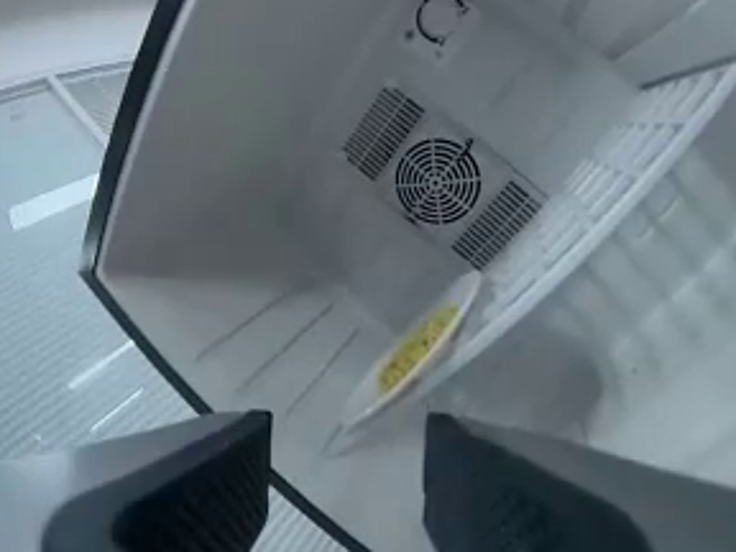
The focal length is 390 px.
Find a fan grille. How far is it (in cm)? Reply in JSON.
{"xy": [435, 177], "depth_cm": 35.2}
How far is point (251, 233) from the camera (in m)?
0.428
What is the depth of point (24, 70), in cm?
110.8
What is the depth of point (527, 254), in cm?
24.4
